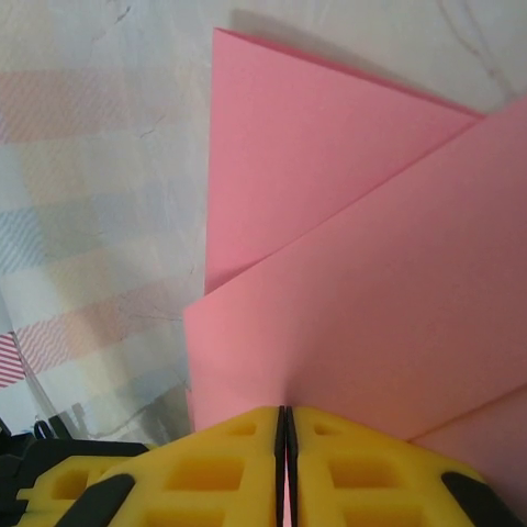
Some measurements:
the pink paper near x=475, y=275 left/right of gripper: Right.
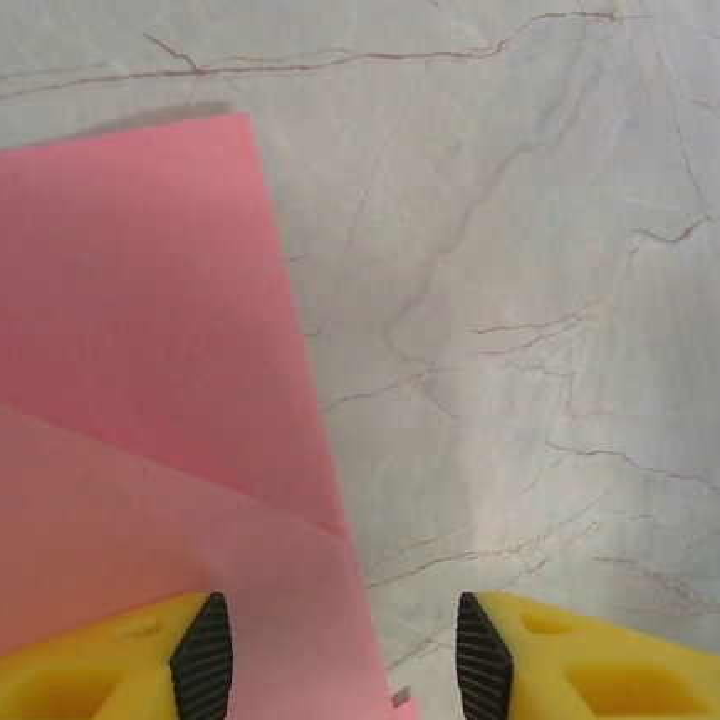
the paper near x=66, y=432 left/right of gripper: Left.
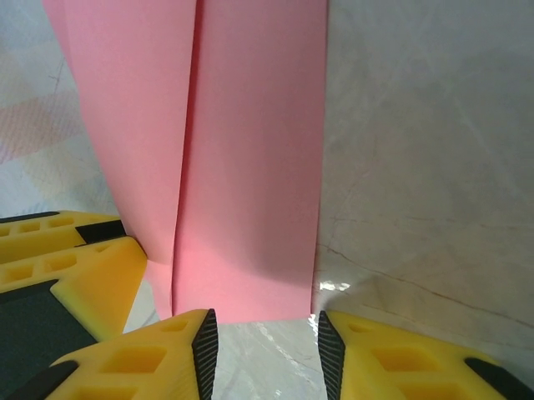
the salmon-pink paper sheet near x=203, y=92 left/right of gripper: Left.
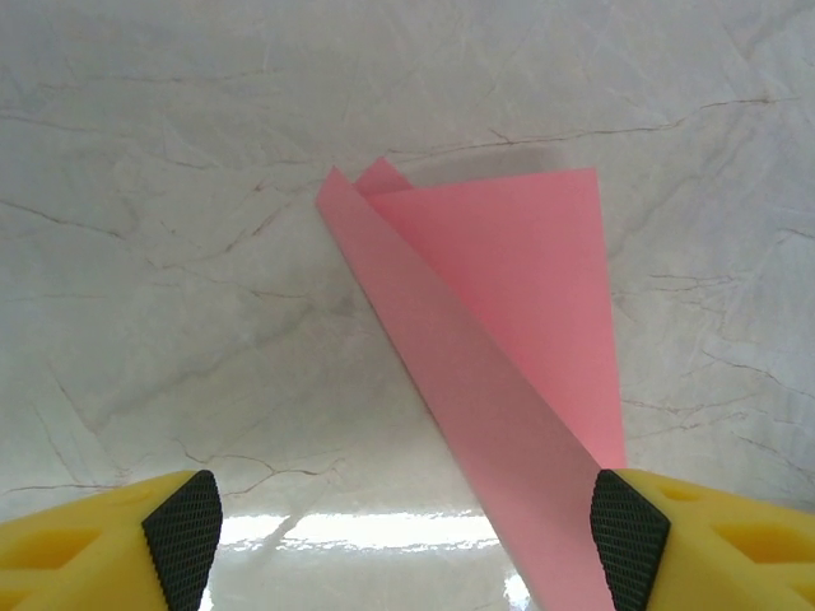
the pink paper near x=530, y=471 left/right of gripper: Right.
